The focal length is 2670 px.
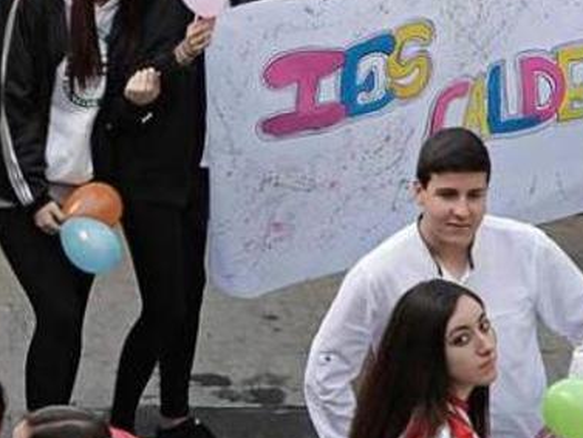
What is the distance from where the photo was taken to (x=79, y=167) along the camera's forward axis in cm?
744

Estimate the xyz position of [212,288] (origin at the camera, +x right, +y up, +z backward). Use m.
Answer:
(-0.28, -0.25, -9.49)

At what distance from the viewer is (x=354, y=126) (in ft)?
26.6

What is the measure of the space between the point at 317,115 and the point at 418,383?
263cm

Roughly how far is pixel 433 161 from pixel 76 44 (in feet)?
5.50

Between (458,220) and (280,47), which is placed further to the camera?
(280,47)

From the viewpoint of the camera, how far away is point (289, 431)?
8.18 meters

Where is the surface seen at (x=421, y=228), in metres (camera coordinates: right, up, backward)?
(0.29, -0.02, -6.10)

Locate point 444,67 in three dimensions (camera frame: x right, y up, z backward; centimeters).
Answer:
(47, 46, -822)

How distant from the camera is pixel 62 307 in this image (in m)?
7.47

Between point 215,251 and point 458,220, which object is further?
point 215,251

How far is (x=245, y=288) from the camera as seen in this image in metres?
8.05

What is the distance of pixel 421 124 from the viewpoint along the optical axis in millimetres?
8214

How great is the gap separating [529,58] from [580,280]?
7.61 ft

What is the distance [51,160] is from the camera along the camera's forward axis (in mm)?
7419

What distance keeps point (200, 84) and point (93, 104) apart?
40 centimetres

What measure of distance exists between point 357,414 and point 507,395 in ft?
1.91

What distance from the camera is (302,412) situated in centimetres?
835

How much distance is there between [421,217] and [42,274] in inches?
65.8

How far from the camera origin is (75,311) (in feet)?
24.6
